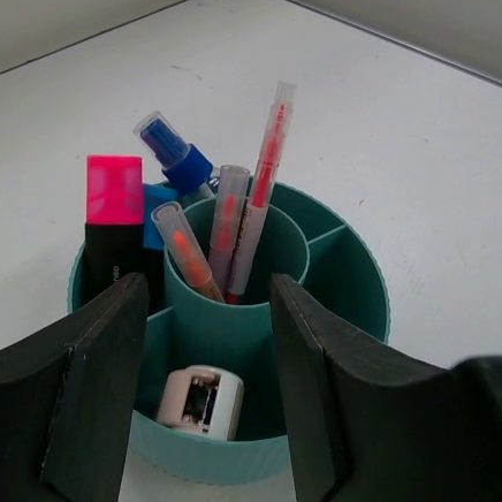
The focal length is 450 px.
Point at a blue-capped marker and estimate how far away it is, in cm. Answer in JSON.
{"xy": [184, 165], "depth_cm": 22.6}
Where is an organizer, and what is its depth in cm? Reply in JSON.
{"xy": [184, 332], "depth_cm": 20.0}
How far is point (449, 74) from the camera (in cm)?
56.0
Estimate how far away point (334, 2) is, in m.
0.697
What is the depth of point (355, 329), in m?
0.093
